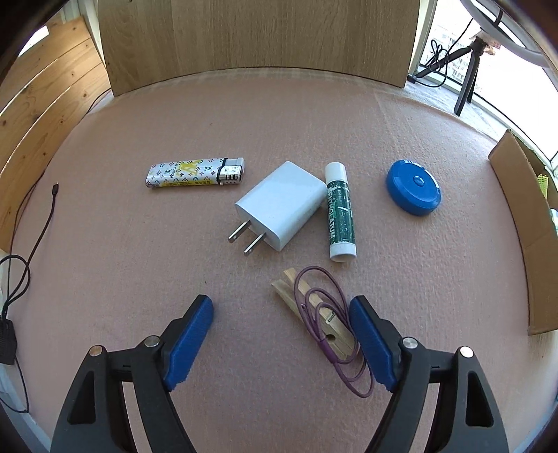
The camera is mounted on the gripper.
**Question:** Is it true that the patterned lighter located at (195, 173) is anywhere but the right half of the image?
**Answer:** yes

**Question:** Suppose the frame were flipped horizontally; would the white plug adapter located at (283, 205) then be leftward of the round blue tape measure located at (413, 191)?
**Answer:** no

**Question:** To slide the patterned lighter located at (195, 173) toward the green-and-white lip balm tube located at (340, 212), which way do I push it, left or right, from the camera's view?
**Answer:** right

**Question:** If the box drawn around the white plug adapter located at (283, 205) is expanded until it covers the round blue tape measure located at (413, 191) too, which vertical edge of the box stays where it was, the right or left one?
**Answer:** left

**Question:** With y measured upward from the image's bottom edge, which of the round blue tape measure located at (413, 191) or the wooden clothespin located at (331, 319) comes first when sorting by y descending?
**Answer:** the round blue tape measure

